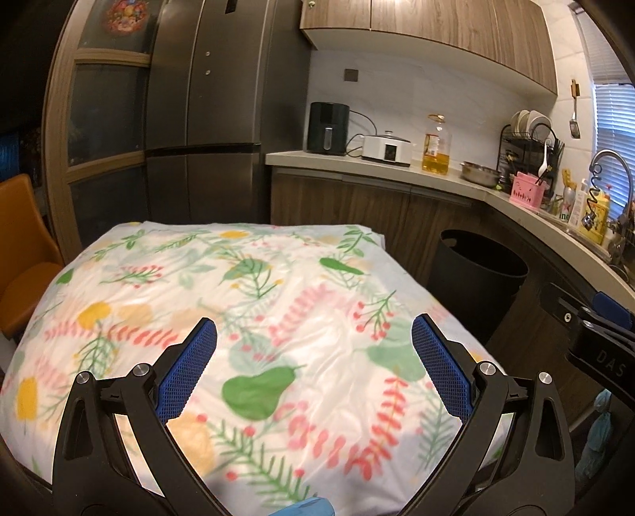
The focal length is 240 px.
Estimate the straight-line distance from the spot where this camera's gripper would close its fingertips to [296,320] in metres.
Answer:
0.191

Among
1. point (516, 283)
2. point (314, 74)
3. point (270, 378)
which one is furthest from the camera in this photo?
point (314, 74)

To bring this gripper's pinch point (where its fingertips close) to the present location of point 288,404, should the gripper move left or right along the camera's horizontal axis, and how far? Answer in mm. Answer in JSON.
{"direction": "left", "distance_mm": 26}

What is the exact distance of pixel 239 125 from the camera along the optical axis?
0.841m

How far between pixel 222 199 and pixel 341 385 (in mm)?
962

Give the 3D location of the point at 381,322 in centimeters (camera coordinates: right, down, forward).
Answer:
(9.3, 9.7, 32.3)

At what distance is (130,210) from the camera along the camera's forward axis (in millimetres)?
1070

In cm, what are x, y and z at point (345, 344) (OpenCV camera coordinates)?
(3.7, 11.2, 28.2)

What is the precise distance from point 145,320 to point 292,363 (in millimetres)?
203

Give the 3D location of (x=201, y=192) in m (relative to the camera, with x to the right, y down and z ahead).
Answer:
(-0.522, -0.278, 1.006)

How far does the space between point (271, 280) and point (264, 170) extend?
76.8 cm

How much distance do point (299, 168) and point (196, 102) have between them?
57.5cm

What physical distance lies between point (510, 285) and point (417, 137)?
1260 mm

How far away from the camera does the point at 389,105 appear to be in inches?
48.93

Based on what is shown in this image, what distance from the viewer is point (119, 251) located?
15.86 inches

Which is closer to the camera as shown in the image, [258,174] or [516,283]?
[516,283]

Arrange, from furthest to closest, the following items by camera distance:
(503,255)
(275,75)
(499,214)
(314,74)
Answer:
(314,74), (275,75), (499,214), (503,255)

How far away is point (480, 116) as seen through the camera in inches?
43.35

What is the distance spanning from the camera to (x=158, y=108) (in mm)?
871

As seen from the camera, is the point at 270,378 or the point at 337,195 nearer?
the point at 270,378

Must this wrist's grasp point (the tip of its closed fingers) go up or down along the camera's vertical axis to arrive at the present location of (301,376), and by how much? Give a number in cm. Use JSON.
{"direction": "down", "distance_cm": 9.9}

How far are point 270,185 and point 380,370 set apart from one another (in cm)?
99.7

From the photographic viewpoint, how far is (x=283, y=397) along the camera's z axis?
21.1cm

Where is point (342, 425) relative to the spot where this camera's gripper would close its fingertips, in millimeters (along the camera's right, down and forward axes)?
(27, 135, 63)

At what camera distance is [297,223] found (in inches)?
43.91

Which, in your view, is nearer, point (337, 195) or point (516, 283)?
point (516, 283)

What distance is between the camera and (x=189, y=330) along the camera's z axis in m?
0.261
